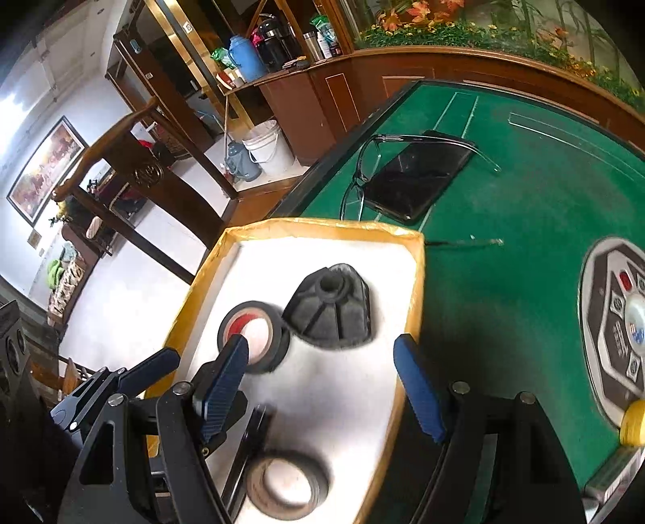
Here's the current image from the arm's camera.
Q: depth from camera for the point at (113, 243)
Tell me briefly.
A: Looking through the camera, the point at (113, 243) is about 2.741 meters away.
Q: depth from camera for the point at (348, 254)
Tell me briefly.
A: Looking through the camera, the point at (348, 254) is about 0.186 meters away.
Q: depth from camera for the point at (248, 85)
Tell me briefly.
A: Looking through the camera, the point at (248, 85) is about 1.201 meters away.
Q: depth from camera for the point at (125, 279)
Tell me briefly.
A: Looking through the camera, the point at (125, 279) is about 1.981 meters away.
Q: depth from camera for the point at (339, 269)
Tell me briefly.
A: Looking through the camera, the point at (339, 269) is about 0.180 meters away.
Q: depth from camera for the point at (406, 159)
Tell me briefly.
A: Looking through the camera, the point at (406, 159) is about 0.254 meters away.
